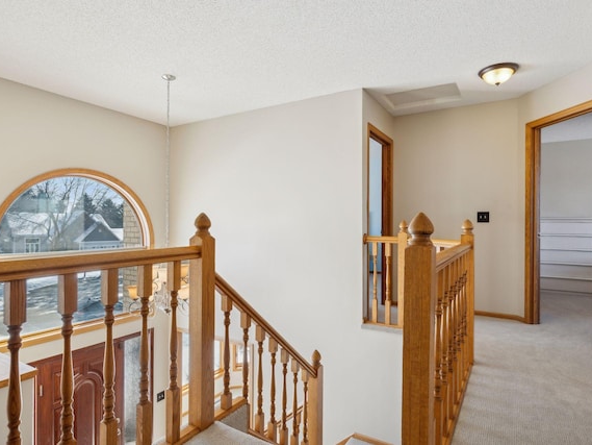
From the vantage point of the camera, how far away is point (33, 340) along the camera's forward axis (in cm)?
348

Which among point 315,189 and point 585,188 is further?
point 585,188

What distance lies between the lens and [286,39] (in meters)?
2.44

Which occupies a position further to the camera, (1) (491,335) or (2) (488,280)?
(2) (488,280)

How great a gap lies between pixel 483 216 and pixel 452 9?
94.7 inches

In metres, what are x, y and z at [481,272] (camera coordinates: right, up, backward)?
(2.09, -0.56, -3.83)

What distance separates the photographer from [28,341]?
136 inches

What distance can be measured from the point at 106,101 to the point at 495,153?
4.30 metres

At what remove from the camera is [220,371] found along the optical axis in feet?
16.4

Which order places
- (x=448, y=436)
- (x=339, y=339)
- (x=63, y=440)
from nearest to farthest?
(x=63, y=440), (x=448, y=436), (x=339, y=339)

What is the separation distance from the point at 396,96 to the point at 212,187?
2.46m

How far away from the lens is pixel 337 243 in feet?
11.4

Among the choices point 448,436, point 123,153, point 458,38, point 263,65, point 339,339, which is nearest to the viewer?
point 448,436

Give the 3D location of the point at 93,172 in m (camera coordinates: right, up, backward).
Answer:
(-2.29, 0.56, -3.93)

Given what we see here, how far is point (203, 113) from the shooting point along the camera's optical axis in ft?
13.7

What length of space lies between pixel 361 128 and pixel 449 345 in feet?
7.31

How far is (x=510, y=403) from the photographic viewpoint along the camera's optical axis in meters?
1.91

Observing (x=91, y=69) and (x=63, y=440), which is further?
(x=91, y=69)

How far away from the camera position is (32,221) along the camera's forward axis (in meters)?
3.61

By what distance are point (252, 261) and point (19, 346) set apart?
305cm

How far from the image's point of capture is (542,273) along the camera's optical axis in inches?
209

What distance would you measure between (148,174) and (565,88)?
4663mm

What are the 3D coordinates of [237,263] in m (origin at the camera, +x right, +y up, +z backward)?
(-0.70, -0.49, -4.18)
